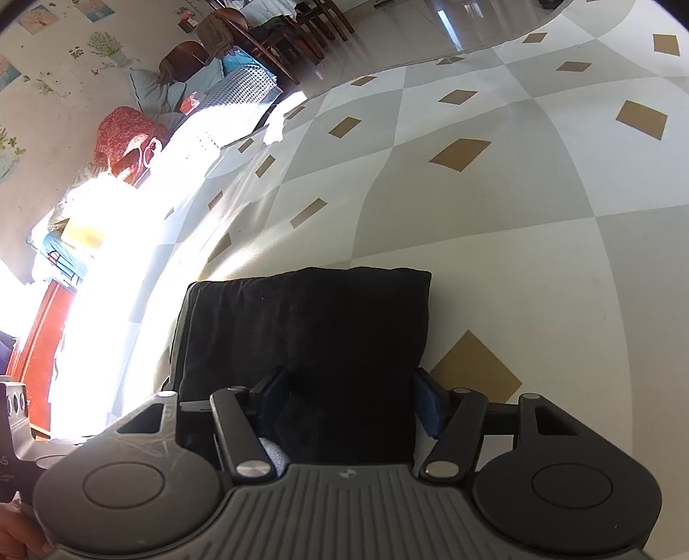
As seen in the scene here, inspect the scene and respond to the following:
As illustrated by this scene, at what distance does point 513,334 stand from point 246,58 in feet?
7.230

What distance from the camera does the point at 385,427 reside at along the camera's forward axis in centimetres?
12.7

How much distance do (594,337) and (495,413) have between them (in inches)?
3.58

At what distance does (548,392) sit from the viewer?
0.126m

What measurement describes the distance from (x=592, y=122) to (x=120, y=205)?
1.088 meters

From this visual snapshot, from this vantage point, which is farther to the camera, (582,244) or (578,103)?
(578,103)

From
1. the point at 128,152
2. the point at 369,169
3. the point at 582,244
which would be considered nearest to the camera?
the point at 582,244

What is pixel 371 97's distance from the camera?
0.456 metres

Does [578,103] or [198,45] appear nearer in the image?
[578,103]

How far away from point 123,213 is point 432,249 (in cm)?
94.0

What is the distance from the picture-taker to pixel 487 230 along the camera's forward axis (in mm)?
187

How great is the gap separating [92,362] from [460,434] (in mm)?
726

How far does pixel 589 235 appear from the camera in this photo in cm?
14.5

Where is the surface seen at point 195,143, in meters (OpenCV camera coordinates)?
(-0.646, -0.663, 1.146)

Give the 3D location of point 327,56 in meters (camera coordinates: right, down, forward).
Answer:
(-0.159, -1.947, 2.038)

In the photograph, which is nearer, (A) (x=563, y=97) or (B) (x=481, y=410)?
(B) (x=481, y=410)

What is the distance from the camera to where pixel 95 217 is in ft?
2.298

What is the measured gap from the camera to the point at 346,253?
0.812 feet

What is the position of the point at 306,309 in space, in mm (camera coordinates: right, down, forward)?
(-18, 5, 145)

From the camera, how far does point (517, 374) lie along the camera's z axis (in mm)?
139

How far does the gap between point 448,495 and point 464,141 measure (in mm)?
273

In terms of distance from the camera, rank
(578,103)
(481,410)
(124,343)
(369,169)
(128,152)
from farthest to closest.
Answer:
(128,152) → (124,343) → (369,169) → (578,103) → (481,410)

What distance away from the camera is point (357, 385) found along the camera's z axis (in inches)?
5.16
